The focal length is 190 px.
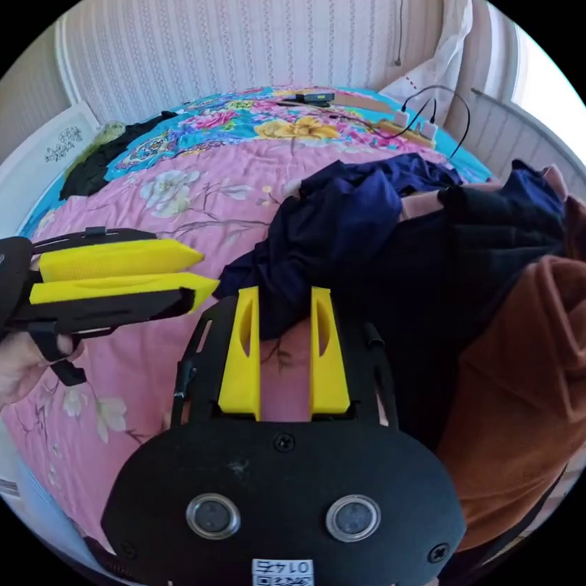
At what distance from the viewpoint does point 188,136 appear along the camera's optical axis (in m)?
0.434

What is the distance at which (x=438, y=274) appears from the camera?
11.8 centimetres

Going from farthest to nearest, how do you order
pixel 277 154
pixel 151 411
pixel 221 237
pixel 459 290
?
pixel 277 154 > pixel 221 237 > pixel 151 411 > pixel 459 290

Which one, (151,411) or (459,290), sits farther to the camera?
(151,411)

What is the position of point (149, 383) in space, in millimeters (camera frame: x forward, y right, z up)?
(152, -144, -93)

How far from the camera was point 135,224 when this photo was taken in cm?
25.0

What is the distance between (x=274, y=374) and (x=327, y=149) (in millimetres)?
426

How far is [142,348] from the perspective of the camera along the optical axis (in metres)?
0.168

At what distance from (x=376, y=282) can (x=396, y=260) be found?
0.97 inches

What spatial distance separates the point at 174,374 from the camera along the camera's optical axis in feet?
0.513

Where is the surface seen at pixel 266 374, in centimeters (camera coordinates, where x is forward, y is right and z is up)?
(16.0, -2.3, -7.1)

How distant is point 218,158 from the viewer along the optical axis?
0.334 meters

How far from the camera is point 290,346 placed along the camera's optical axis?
6.80 inches

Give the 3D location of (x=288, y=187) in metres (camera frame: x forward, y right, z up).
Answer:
(0.269, -0.005, 0.158)

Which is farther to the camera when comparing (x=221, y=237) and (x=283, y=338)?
(x=221, y=237)

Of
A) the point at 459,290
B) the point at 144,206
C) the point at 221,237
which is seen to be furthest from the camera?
the point at 144,206

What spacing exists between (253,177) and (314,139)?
232mm

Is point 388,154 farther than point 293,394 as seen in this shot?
Yes

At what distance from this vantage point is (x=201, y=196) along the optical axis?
259 mm

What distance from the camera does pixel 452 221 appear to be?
11.3 centimetres

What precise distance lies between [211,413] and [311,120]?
0.685 meters

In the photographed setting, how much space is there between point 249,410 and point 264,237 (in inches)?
7.85

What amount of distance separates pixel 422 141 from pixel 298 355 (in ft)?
2.230
